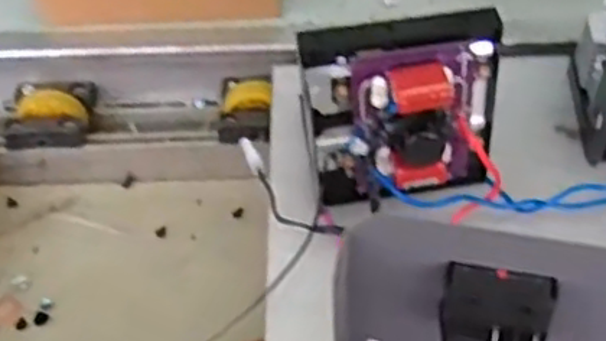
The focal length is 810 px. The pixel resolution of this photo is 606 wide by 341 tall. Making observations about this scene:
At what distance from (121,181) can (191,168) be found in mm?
51

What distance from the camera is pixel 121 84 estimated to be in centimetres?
63.1

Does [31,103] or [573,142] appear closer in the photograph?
[573,142]

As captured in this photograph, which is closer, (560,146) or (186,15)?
(560,146)

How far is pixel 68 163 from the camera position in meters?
0.598

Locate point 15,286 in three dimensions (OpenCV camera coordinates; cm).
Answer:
(-18.7, 7.6, 55.3)

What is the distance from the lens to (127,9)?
23.39 inches

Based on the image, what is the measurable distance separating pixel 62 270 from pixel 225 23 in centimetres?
20.8

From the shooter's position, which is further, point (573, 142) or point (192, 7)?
point (192, 7)

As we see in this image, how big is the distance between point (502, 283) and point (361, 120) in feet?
0.721

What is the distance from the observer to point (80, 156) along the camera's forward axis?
0.595 metres

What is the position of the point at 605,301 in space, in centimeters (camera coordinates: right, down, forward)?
(8.5, 3.7, 22.2)

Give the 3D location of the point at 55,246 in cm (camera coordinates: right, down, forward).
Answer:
(-16.9, 5.2, 57.9)

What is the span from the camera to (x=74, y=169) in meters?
0.601

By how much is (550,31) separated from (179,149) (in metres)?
0.285

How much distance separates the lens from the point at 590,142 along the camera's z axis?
498mm

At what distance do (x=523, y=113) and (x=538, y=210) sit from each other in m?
0.099

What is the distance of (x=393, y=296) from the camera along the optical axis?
0.800 feet

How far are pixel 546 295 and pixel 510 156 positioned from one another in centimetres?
30.3

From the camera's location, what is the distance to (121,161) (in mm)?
603

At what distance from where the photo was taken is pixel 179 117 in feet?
2.026
